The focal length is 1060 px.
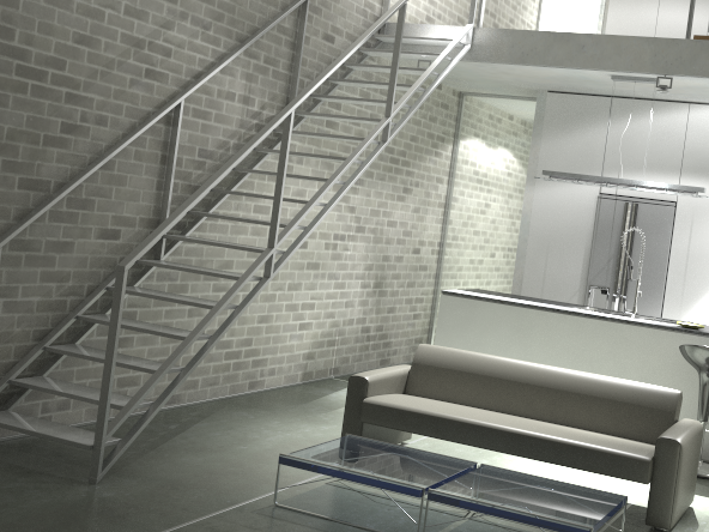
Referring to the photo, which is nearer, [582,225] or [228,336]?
[228,336]

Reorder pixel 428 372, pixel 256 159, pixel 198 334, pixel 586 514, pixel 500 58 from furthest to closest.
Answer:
pixel 500 58, pixel 256 159, pixel 428 372, pixel 198 334, pixel 586 514

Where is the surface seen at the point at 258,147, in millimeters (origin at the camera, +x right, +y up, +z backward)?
(-716, 882, -7974)

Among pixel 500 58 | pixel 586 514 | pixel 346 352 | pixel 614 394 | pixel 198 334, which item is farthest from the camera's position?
pixel 346 352

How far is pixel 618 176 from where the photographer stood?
33.4ft

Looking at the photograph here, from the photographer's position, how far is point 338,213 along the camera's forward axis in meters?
9.48

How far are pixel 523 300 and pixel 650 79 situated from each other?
7.11 feet

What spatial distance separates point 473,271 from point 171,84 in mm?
5227

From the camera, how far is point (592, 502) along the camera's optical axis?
5.33 metres

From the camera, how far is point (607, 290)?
401 inches

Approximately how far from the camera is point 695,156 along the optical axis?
9845 mm

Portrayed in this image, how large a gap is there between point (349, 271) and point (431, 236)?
189 cm

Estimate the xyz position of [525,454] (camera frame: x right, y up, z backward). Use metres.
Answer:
(0.99, -1.09, -6.15)

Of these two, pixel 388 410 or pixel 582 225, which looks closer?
pixel 388 410

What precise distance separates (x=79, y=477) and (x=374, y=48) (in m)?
5.13

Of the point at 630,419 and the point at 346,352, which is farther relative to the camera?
the point at 346,352

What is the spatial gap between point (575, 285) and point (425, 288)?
5.96 feet

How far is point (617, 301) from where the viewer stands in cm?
1012

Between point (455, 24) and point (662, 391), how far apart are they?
19.2 ft

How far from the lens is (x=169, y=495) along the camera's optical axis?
18.2ft

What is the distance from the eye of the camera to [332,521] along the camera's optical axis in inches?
213

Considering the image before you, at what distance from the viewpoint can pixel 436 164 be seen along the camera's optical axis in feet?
37.1

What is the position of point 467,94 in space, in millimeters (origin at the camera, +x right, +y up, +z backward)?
(1246, 1895, -11585)
